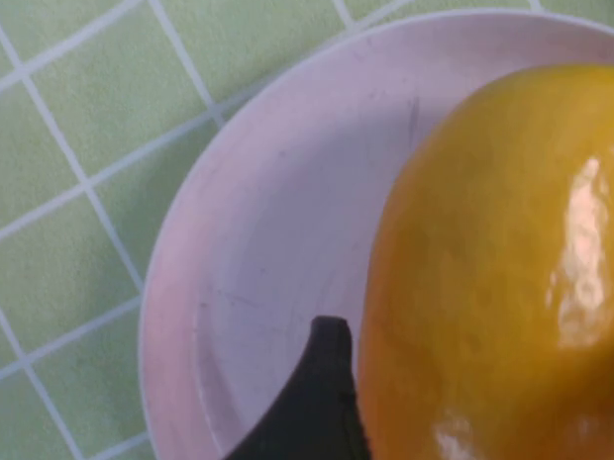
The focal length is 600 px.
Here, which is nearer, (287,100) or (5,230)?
(287,100)

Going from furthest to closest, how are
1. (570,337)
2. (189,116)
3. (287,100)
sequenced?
(189,116) > (287,100) > (570,337)

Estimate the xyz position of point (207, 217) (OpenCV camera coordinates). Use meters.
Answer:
(-0.030, -0.004, 0.179)

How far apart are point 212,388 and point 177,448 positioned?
0.020 m

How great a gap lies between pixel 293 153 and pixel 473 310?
0.308ft

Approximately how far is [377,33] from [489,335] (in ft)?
0.316

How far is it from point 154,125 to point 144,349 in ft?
0.231

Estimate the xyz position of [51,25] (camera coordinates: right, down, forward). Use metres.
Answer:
(-0.082, -0.066, 0.193)

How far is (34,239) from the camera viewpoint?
0.649 ft

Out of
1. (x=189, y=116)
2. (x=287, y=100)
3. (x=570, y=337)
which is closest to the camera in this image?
(x=570, y=337)

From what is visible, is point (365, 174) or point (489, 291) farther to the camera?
point (365, 174)

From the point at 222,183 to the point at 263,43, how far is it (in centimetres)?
4.6

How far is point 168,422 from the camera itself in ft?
0.585

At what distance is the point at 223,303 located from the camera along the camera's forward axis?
0.188 m

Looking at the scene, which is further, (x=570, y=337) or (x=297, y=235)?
(x=297, y=235)

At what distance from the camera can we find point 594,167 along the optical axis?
0.324ft

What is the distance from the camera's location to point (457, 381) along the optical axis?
0.103 metres

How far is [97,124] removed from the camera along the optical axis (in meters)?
0.193

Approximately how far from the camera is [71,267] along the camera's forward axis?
0.646ft

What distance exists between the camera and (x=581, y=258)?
9.7 cm

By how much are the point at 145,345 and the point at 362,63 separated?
0.336ft

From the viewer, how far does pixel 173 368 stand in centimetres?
18.2

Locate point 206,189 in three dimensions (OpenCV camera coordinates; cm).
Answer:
(-2.9, -1.2, 17.4)
